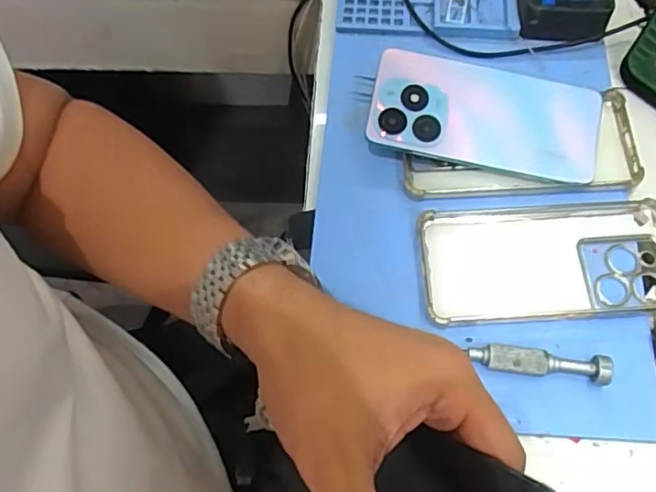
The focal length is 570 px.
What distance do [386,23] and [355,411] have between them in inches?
13.51

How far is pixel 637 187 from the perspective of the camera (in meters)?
0.380

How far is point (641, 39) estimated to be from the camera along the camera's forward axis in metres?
0.397

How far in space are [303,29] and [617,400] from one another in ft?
1.357

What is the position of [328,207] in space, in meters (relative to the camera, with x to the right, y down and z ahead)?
(0.002, -0.028, 0.406)

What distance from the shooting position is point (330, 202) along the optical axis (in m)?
0.407

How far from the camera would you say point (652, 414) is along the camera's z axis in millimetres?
332

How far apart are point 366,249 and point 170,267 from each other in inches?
5.53

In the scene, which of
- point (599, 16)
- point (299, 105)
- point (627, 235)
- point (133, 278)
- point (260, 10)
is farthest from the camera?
point (299, 105)

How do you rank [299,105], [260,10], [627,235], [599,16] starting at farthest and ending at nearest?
[299,105], [260,10], [599,16], [627,235]

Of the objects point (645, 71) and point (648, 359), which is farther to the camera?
point (645, 71)

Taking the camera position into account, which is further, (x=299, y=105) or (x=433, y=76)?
(x=299, y=105)

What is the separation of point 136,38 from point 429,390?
499 mm

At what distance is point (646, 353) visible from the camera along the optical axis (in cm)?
34.3

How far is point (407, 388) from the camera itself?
0.234 meters

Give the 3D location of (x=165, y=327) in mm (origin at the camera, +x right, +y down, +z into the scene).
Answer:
(-139, 71, 503)

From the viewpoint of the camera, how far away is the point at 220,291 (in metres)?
0.274

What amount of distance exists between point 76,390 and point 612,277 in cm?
32.3

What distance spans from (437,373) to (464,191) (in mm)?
182

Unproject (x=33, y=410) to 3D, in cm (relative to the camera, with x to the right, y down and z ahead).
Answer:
(-12.6, 7.1, 25.5)

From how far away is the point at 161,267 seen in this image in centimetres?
29.8

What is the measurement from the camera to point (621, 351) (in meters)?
0.344

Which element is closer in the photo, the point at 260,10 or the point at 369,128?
the point at 369,128
